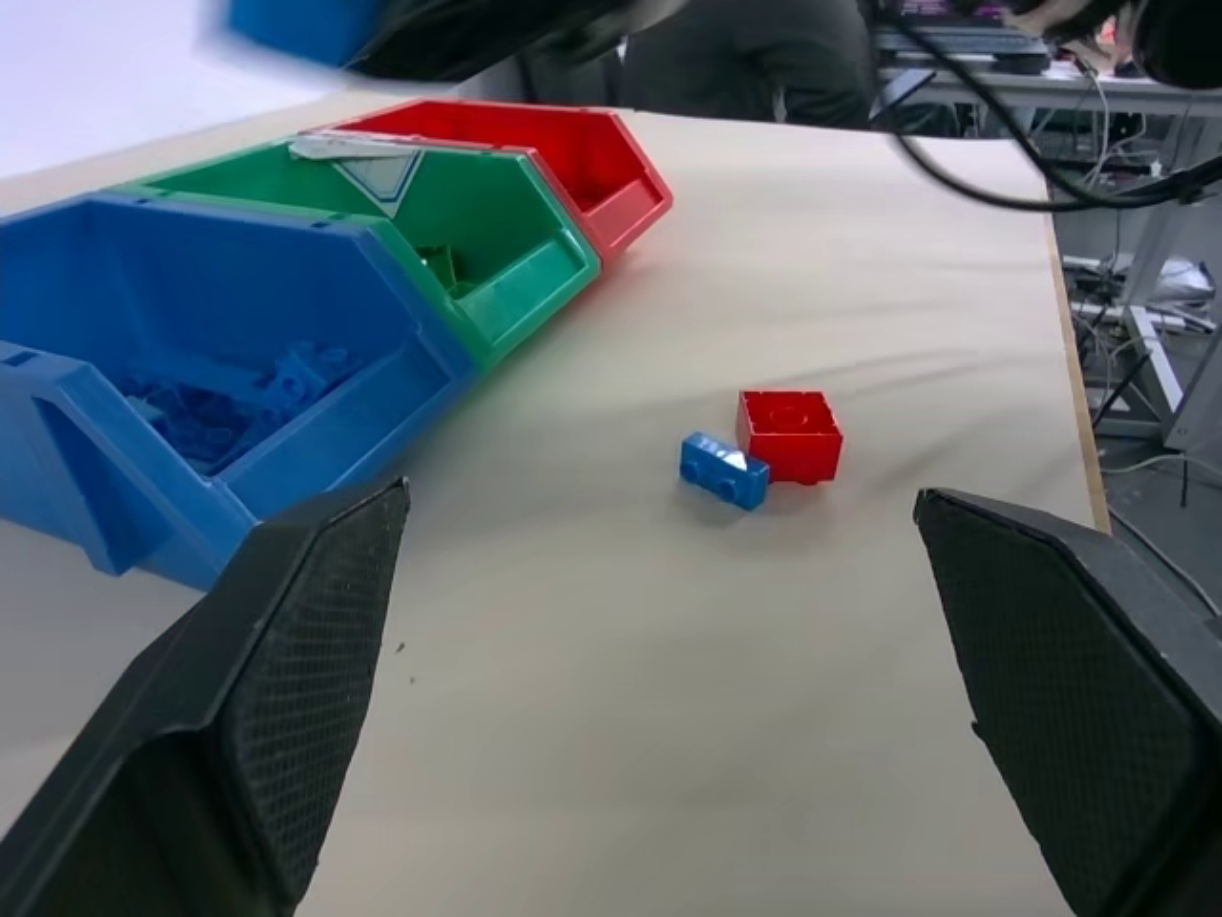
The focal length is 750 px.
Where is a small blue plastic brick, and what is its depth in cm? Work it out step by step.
Position in the image: (715, 467)
Opposite edges: (683, 449), (765, 490)
Size in the image = √((765 - 683)² + (490 - 449)²) = 92 px
Actual size ≈ 3.1 cm
Distance from the camera = focal length × actual size / size in the image = 750 × 3.1 / 92 = 25.3 cm
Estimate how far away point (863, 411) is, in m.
0.298
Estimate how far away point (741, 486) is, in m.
0.245
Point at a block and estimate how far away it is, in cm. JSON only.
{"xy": [787, 430], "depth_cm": 26.0}
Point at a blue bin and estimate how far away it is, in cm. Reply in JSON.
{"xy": [128, 291], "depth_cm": 30.4}
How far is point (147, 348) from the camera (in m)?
0.314
